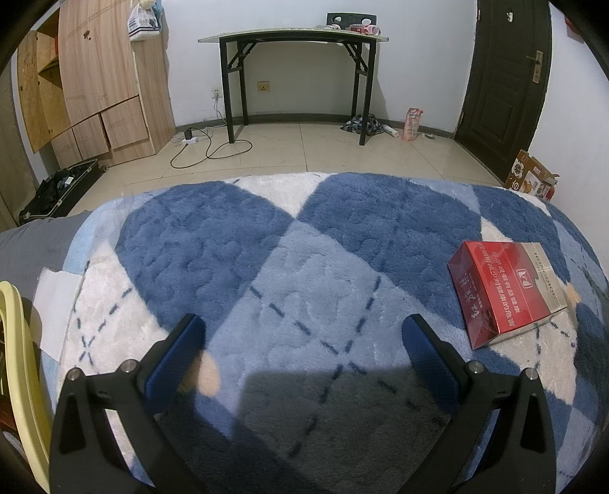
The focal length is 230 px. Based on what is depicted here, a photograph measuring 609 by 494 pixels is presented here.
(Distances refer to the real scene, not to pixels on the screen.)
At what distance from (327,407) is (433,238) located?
0.113m

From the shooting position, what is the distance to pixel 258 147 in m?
1.241

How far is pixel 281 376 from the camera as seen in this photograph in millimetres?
79

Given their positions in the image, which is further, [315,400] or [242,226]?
[242,226]

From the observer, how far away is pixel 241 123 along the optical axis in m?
1.521

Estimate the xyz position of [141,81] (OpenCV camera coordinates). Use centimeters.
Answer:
(-95.9, -103.5, 87.9)

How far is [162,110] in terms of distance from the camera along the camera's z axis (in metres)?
1.222

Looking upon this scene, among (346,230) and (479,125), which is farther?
(479,125)

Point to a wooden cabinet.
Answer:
(103, 87)

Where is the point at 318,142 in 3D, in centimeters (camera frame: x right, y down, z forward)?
(11.9, -65.8, 129.4)

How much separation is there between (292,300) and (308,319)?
1.1cm

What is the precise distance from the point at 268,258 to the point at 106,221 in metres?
0.142

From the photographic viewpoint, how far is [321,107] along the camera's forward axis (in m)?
1.487

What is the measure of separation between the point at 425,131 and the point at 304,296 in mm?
2135

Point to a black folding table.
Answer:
(293,38)

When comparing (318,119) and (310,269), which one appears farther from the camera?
(318,119)

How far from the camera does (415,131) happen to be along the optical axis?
141.5 cm

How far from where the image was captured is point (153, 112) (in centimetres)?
112.6

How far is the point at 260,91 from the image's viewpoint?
4.485ft
